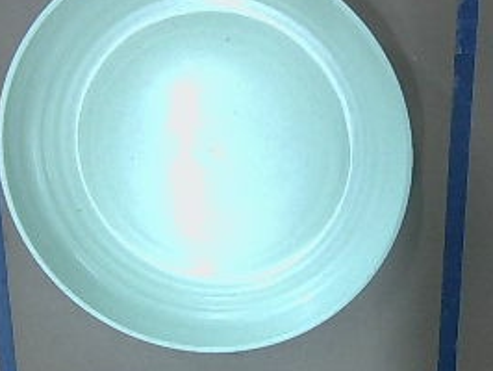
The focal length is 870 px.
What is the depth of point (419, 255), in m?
0.446
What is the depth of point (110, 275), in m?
0.438
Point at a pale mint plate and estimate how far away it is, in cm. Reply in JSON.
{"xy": [204, 145], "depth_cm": 42.7}
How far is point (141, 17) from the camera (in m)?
0.406
